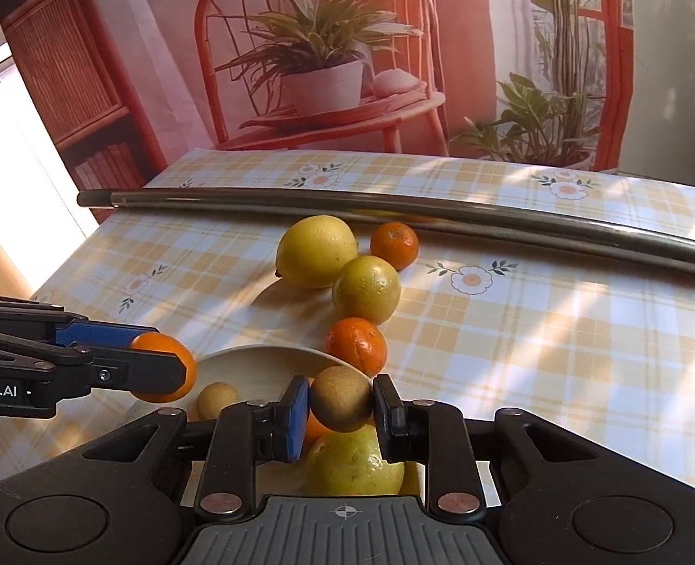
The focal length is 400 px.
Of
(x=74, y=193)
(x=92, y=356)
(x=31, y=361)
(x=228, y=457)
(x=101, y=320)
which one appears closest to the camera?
(x=228, y=457)

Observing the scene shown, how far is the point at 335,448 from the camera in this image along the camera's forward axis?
17.4 cm

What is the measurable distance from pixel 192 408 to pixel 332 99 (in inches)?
22.61

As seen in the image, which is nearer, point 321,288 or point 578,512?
point 578,512

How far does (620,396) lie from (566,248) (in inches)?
4.97

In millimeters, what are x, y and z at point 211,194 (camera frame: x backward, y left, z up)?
(-424, 151, 98)

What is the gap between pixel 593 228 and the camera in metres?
0.26

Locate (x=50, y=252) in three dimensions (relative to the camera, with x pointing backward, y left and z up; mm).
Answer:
(-1057, 969, 103)

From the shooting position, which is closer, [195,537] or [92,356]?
[195,537]

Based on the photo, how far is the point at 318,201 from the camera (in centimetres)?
36.5

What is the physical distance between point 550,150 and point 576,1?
340 millimetres

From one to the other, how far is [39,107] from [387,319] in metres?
0.73

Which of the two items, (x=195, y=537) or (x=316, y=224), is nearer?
(x=195, y=537)

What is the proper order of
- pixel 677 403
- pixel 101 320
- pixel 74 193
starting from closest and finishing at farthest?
1. pixel 677 403
2. pixel 101 320
3. pixel 74 193

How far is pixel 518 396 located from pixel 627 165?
129.7 cm

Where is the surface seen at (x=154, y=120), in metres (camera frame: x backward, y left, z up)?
(-0.611, 0.337, 0.286)

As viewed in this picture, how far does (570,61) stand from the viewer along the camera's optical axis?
0.64 metres

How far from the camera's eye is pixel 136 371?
0.486 feet

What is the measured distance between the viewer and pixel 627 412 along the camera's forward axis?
18.6 centimetres

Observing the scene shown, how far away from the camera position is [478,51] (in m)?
0.63

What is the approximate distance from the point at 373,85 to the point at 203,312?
0.51 m

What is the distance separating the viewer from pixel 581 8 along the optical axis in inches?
21.96

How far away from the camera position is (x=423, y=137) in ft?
2.39
